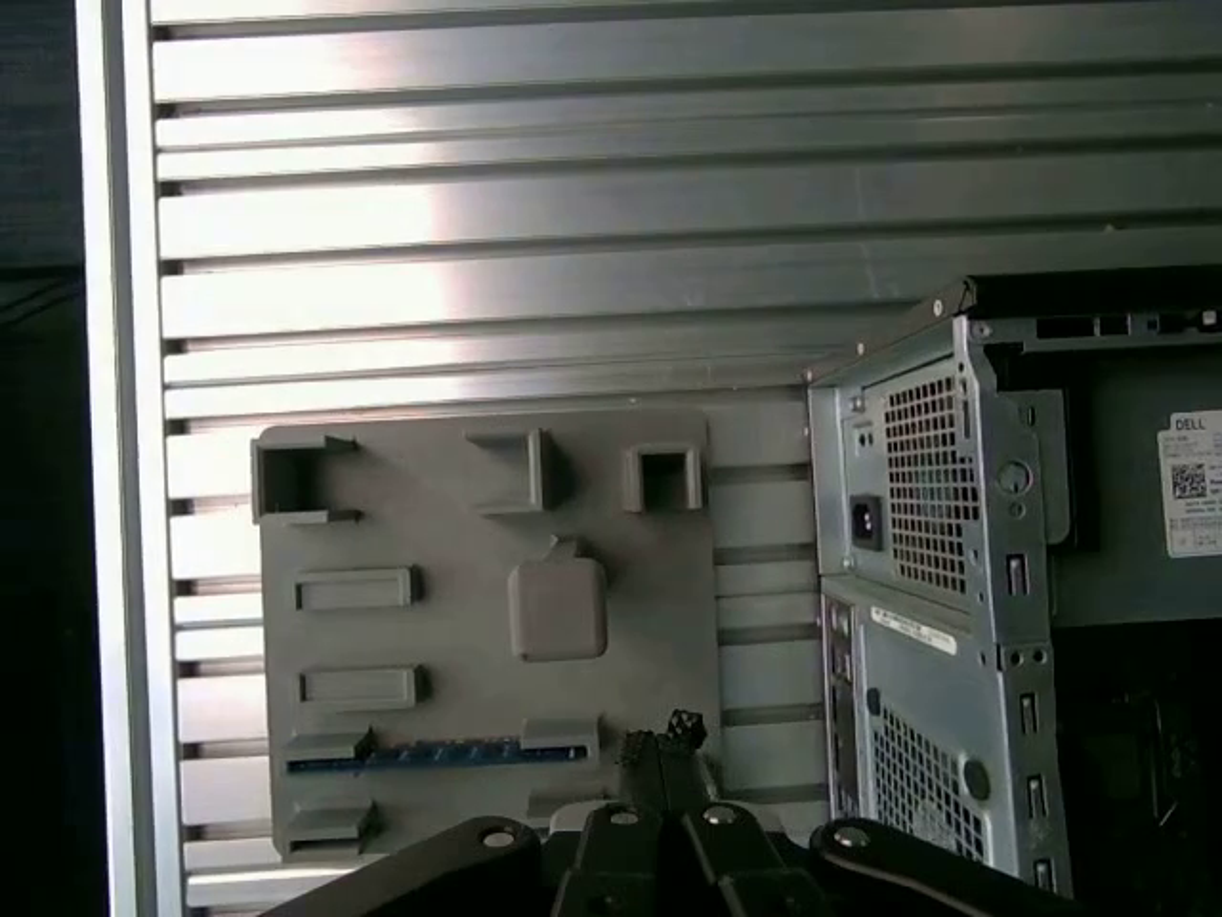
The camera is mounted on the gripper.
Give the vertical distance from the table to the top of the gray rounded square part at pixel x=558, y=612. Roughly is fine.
It reaches 6 in.
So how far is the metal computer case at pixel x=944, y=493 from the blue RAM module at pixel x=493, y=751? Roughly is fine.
The distance is about 9 in.
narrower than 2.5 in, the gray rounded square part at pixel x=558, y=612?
Yes.
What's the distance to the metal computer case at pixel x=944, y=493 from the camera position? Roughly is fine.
The depth is 10 in.
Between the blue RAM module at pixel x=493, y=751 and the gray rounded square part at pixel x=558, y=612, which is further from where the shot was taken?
That would be the blue RAM module.
